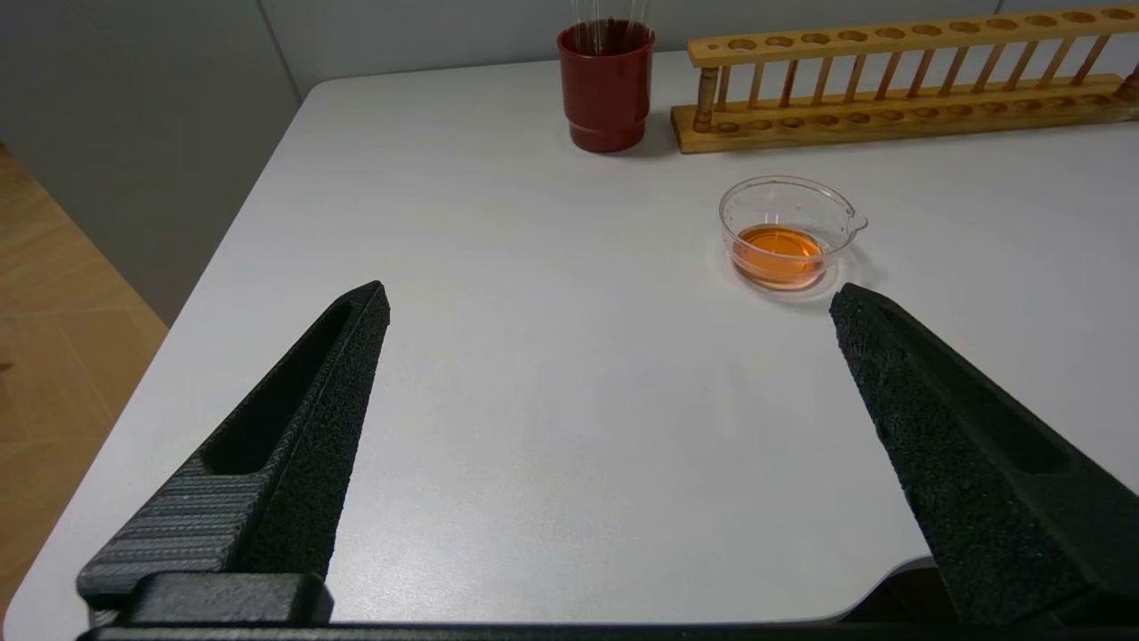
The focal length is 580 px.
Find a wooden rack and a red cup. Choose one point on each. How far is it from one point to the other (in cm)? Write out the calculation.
Wooden rack: at (1014, 103), depth ≈ 49.5 cm
Red cup: at (607, 78), depth ≈ 46.6 cm
Gap across the image ≈ 35.7 cm
Depth gap = 49.5 - 46.6 = 2.9 cm
Distance = √(gap across the image² + depth gap²) = √(35.7² + 2.9²) = 35.8 cm
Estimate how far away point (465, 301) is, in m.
0.399
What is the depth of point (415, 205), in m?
0.480
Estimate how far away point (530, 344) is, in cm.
36.8
